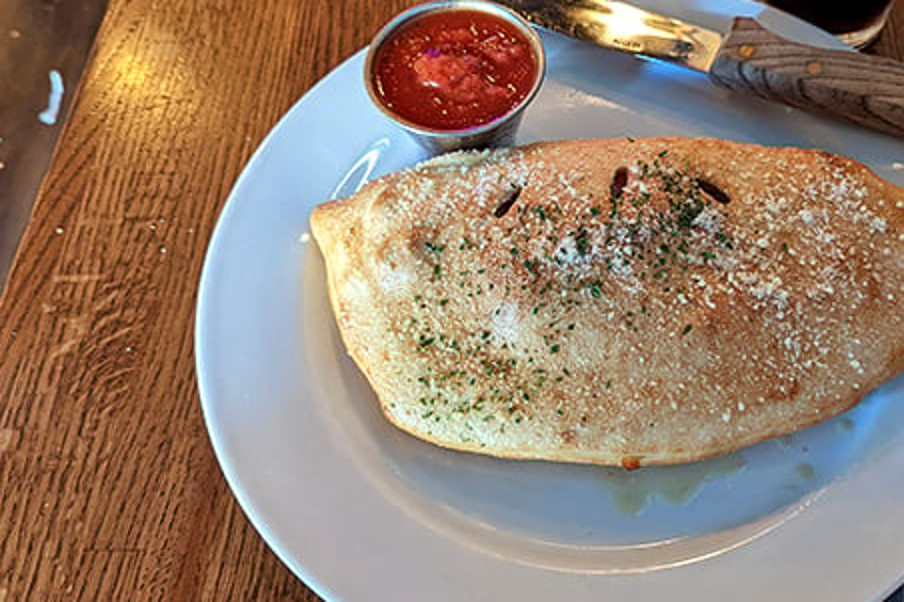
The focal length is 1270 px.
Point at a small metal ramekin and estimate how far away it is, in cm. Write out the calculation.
Location: (477, 133)
Endpoints: (375, 37), (523, 113)
Apparent span = √((523 - 375)² + (113 - 37)²) = 166 px
Physical span ≈ 6.4 cm
Depth = focal length · physical span / apparent span = 1270 · 6.4 / 166 = 49.0 cm
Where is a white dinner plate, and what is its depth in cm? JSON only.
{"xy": [563, 521], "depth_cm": 43.0}
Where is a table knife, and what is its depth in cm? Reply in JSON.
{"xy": [795, 71], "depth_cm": 49.9}
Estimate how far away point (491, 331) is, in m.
0.441
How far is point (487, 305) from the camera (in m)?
0.442
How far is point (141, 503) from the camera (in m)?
0.447
